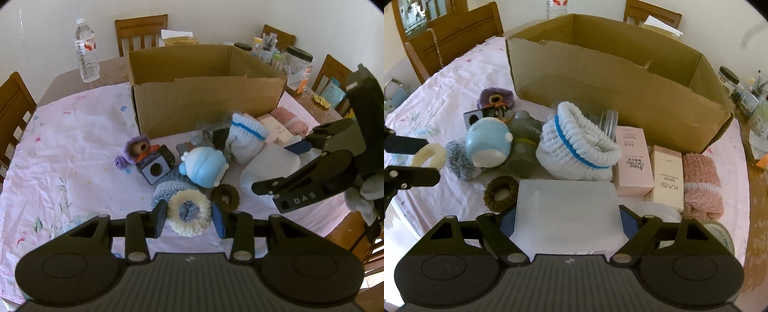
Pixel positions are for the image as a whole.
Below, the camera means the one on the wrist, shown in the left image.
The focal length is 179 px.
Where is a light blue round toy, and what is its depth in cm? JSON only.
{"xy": [204, 165], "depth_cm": 18.9}
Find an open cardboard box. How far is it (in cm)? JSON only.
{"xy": [206, 96], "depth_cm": 26.8}
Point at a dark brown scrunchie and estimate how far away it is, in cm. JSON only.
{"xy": [225, 197], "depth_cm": 23.8}
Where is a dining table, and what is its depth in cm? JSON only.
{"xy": [72, 79], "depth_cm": 49.3}
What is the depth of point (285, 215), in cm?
22.3
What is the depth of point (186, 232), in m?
0.138
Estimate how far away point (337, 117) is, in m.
0.431
